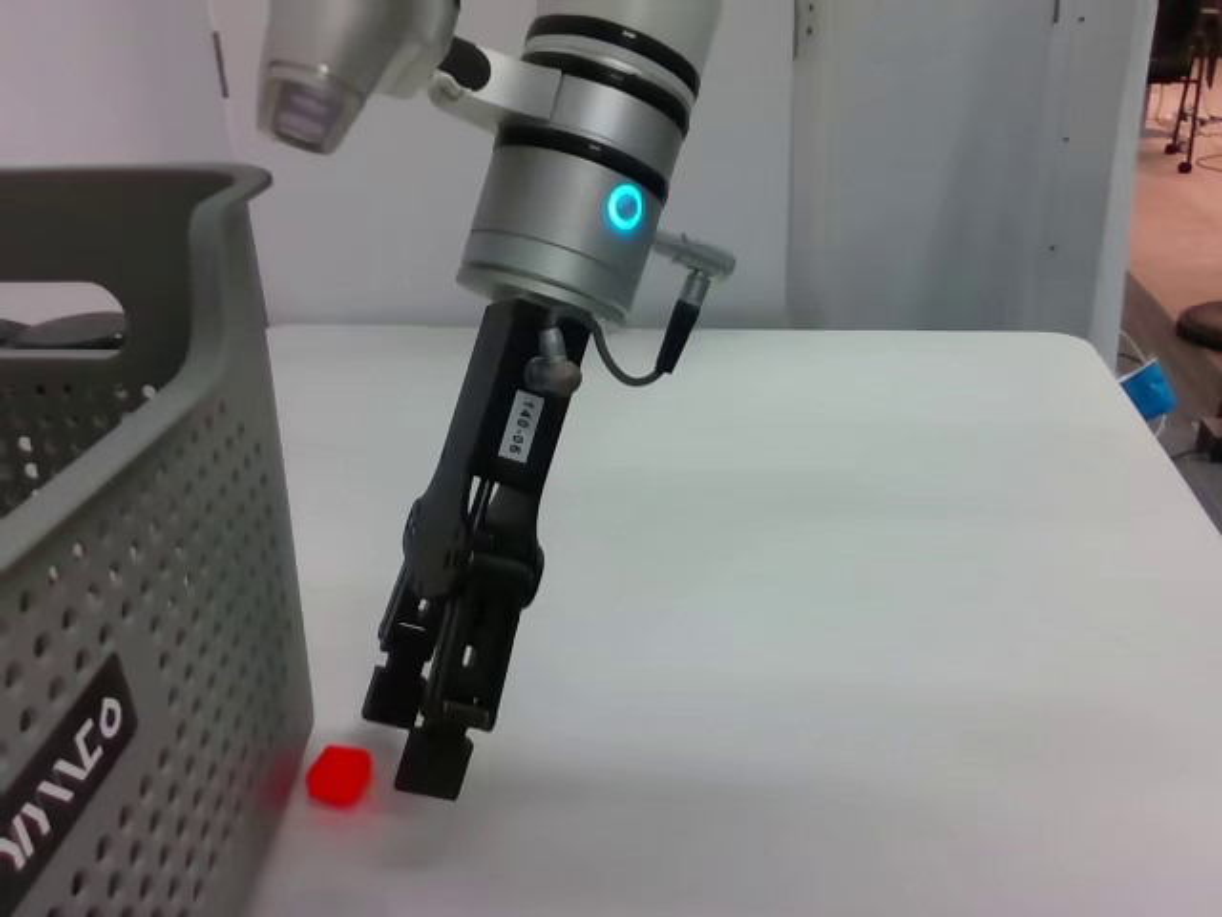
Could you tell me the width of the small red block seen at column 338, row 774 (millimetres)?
21 millimetres.
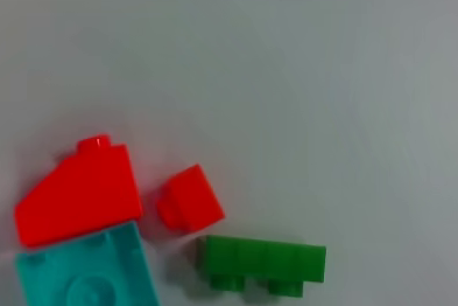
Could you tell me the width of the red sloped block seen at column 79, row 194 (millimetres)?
20 millimetres.
